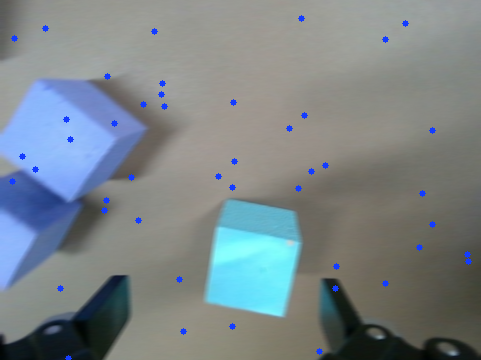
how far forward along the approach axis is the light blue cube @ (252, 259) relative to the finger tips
In the pointing direction, the distance still to close between the jaws and the light blue cube @ (252, 259) is 61 millimetres.
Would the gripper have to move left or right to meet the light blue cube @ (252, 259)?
To reach the light blue cube @ (252, 259), the hand has to go right.
